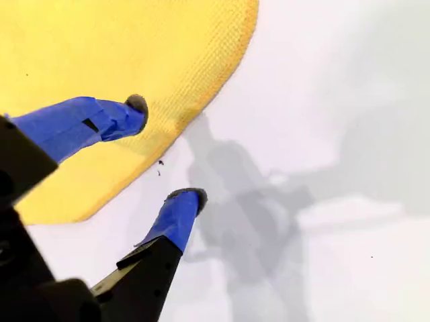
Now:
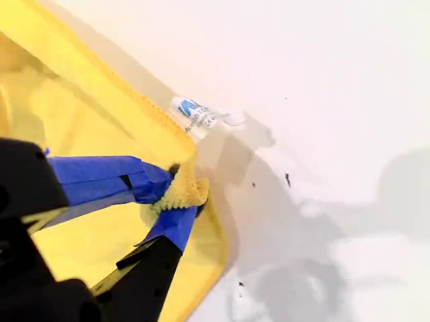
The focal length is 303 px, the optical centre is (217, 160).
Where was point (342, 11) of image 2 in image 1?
out of view
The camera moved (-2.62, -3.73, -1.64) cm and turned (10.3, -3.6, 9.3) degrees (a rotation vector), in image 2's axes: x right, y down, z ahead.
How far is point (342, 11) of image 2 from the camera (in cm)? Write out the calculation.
Match in image 1: out of view, so can't triangulate
Estimated depth ≈ 15.7 cm
